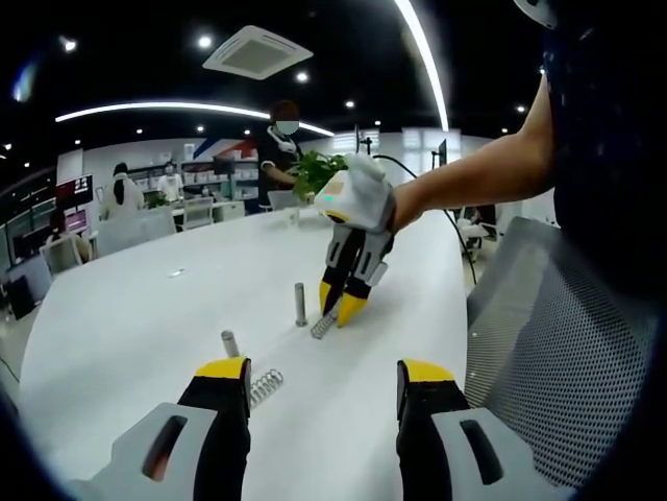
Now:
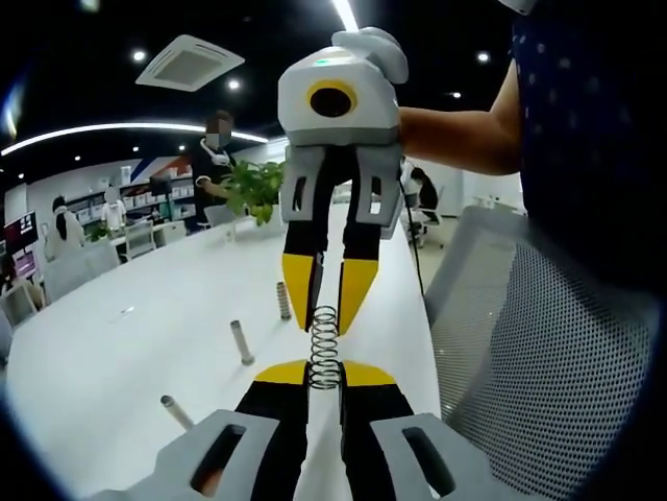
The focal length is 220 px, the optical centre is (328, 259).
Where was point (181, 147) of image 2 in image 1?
[247, 132]
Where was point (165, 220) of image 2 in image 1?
[223, 199]
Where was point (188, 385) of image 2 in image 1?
[239, 335]
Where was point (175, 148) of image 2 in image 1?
[240, 132]
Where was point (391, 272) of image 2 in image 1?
[441, 271]
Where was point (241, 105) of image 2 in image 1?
[308, 97]
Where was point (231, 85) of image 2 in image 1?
[300, 76]
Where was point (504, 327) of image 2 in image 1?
[532, 328]
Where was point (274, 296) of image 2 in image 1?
hidden
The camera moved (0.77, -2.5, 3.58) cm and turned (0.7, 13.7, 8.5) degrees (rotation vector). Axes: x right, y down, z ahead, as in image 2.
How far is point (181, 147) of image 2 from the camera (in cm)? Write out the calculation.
In image 1: (247, 132)
Lens distortion: too large to triangulate
Depth by eye ≈ 397.6 cm
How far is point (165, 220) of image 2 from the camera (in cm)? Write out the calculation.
In image 1: (223, 199)
Lens distortion: too large to triangulate
Depth by eye ≈ 328.6 cm
